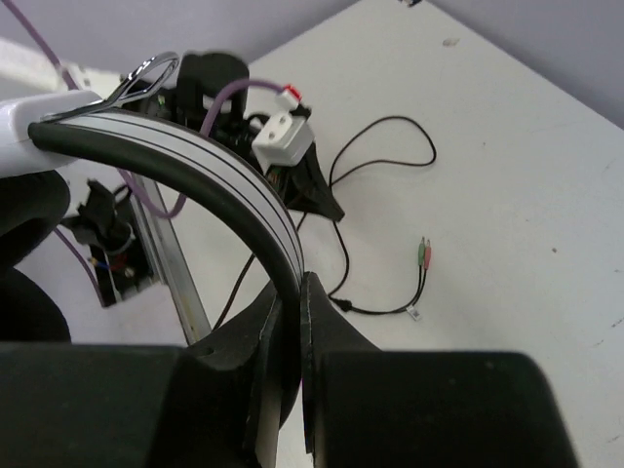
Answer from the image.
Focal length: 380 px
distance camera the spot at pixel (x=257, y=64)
About 86.9 centimeters.

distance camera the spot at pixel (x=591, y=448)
About 41.4 centimeters.

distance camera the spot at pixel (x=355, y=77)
About 77.3 centimeters.

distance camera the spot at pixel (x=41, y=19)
About 67.2 centimeters.

